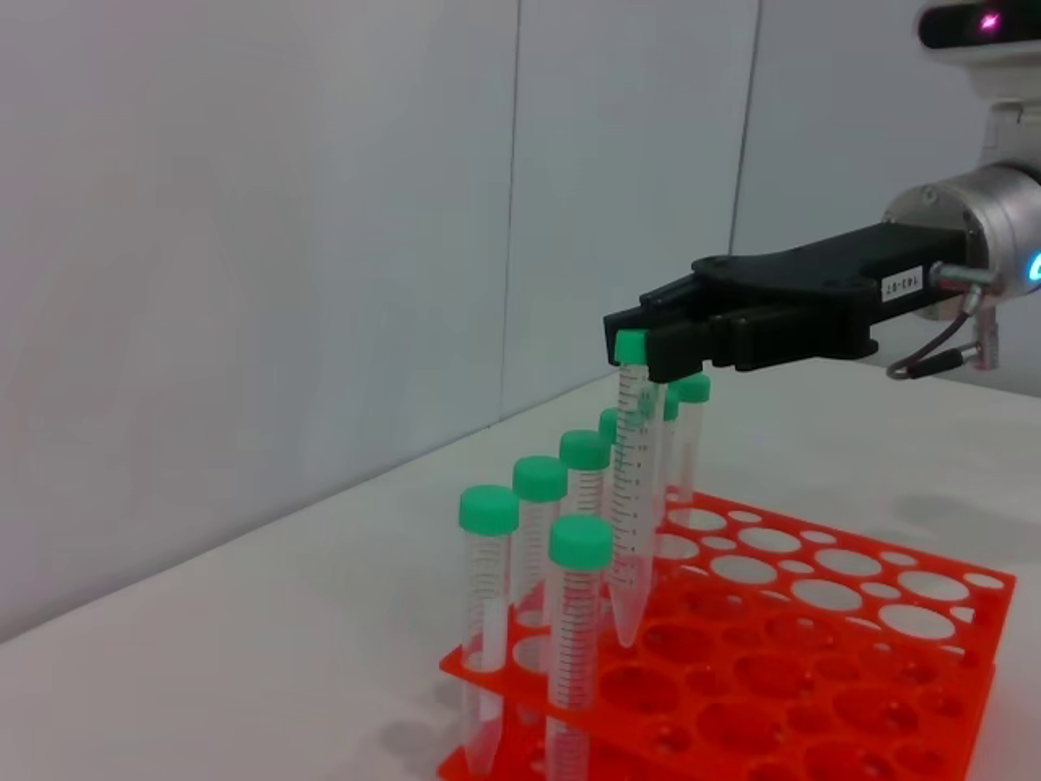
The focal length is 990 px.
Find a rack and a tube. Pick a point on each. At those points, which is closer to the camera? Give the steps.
Rack: at (988, 591), depth ≈ 43.0 cm
Tube: at (630, 490), depth ≈ 38.2 cm
Comparison: 38.2 < 43.0
Closer: tube
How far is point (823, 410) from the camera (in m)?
0.813
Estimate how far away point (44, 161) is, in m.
0.423
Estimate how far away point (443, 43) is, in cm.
59.7
